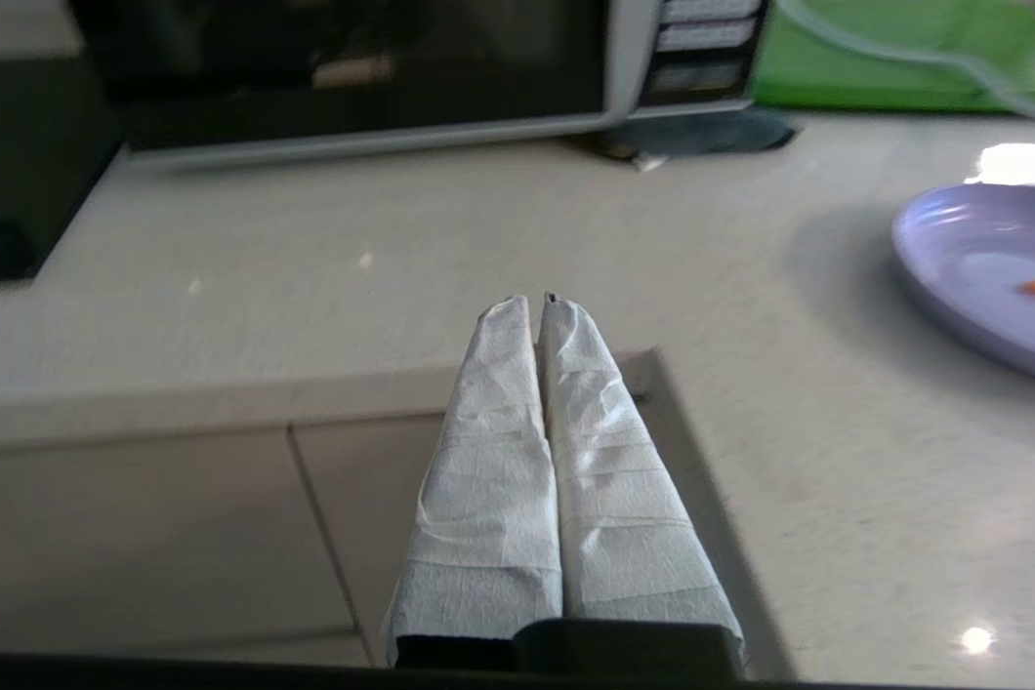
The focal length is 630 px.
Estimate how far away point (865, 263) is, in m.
0.39
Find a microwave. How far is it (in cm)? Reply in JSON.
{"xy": [241, 79], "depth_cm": 42.6}
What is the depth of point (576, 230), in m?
0.43
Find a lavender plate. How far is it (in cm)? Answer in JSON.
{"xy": [988, 237], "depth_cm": 42.2}
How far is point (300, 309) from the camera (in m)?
0.39
